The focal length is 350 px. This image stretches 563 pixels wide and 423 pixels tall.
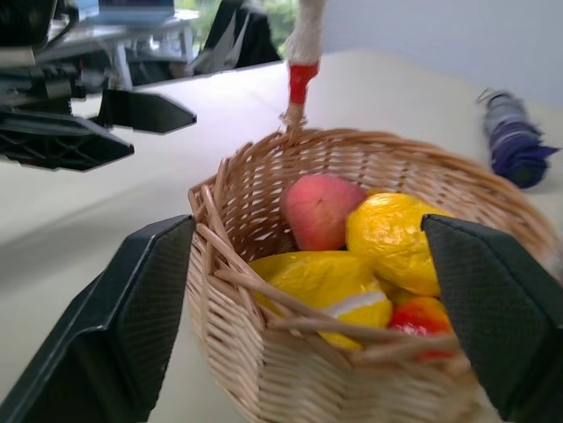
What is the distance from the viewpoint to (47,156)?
0.598 feet

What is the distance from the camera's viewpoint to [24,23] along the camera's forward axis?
0.589 feet

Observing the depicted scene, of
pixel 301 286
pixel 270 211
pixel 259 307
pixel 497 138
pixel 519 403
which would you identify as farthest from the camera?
pixel 497 138

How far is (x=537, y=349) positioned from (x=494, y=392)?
1.7cm

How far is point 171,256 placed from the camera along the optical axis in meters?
0.081

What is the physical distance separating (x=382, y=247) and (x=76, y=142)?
0.578 ft

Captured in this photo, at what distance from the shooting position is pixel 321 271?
0.607 feet

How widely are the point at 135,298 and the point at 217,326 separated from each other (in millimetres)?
102

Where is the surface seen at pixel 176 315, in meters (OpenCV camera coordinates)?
(-0.024, 0.025, 0.083)

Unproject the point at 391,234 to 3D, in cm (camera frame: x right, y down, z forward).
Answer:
(6.5, 1.4, 19.8)

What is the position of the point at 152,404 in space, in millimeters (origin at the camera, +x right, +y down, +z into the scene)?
(-25, 39, 68)

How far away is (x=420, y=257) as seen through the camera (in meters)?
0.189

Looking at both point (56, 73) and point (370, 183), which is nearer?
point (56, 73)

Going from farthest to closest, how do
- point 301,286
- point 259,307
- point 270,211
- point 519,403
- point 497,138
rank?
point 497,138, point 270,211, point 301,286, point 259,307, point 519,403

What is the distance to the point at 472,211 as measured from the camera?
22.7 centimetres

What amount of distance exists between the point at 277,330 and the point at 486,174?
0.173 m

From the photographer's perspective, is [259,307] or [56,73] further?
[56,73]

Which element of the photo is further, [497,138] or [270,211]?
[497,138]

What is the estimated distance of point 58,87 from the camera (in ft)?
0.642

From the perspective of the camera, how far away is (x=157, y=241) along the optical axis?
7.4 centimetres

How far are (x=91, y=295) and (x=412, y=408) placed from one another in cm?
13.1

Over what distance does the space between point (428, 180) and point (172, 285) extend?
22.4cm

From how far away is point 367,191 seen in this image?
26.4 centimetres
